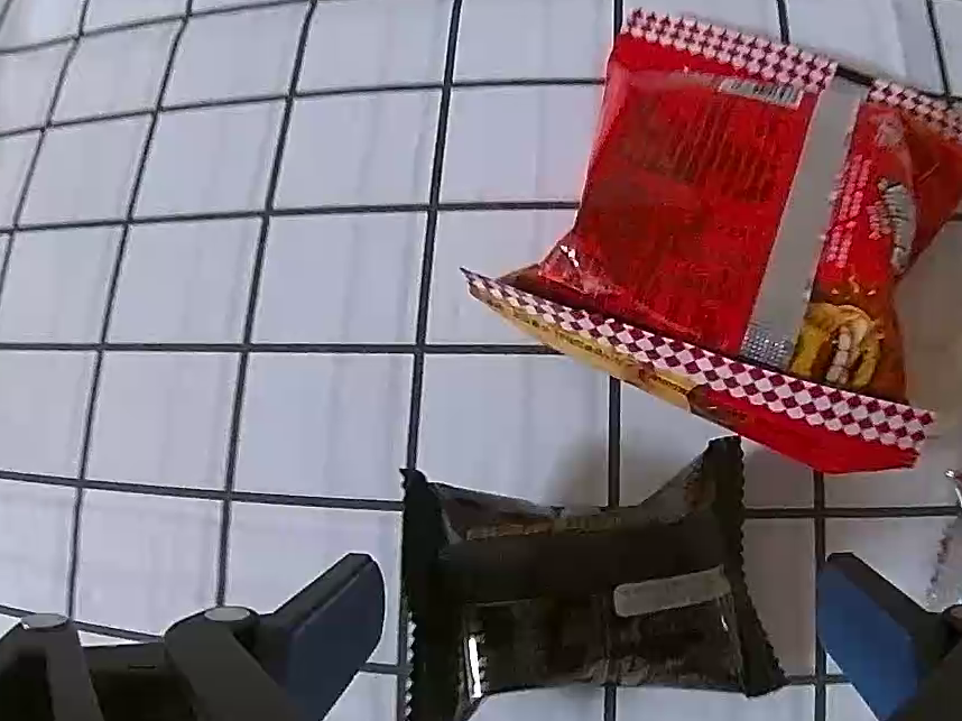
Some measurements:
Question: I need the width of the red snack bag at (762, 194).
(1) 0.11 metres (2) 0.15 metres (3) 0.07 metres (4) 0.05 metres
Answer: (3)

